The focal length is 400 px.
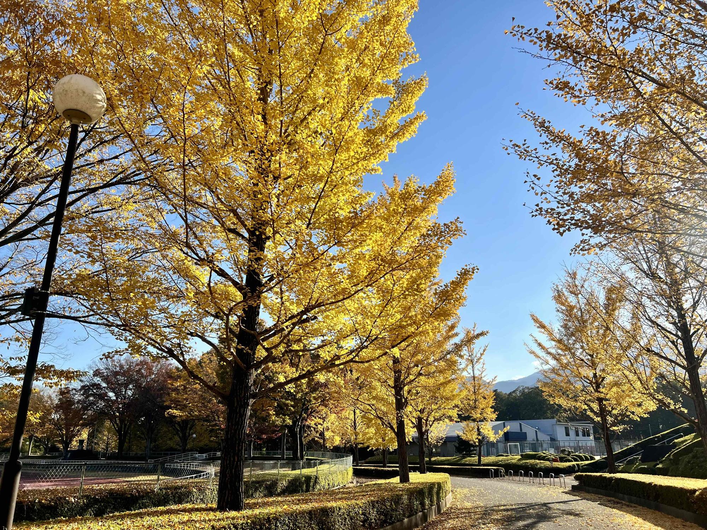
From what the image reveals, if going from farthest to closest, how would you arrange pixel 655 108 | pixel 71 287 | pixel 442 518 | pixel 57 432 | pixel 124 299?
pixel 57 432 → pixel 442 518 → pixel 71 287 → pixel 124 299 → pixel 655 108

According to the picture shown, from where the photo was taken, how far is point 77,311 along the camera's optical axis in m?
7.40

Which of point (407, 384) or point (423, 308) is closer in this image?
point (423, 308)

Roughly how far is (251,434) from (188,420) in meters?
16.0

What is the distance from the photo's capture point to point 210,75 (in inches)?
184

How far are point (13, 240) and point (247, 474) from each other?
12.2 meters

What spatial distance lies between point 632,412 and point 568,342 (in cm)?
840

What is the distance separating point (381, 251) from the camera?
5148 millimetres

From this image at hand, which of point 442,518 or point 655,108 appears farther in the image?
point 442,518

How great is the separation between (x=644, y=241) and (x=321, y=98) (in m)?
5.29

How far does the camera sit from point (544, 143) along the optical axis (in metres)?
5.50

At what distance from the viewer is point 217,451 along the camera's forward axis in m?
35.5

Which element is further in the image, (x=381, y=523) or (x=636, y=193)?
(x=381, y=523)

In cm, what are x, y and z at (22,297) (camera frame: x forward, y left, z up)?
(777, 645, -64)

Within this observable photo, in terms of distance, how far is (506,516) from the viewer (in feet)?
31.6

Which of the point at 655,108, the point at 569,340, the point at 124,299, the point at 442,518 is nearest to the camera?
the point at 655,108

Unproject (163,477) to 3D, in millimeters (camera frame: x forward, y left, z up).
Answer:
(14578, 6931, -7783)

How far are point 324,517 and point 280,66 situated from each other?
6.27 meters

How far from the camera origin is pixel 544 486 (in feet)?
57.9

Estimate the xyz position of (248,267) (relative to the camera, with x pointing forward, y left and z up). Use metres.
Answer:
(5.36, 1.41, -0.03)

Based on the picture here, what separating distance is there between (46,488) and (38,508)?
109 inches

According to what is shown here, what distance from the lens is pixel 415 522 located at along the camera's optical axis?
873 cm

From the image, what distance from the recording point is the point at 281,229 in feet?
15.3
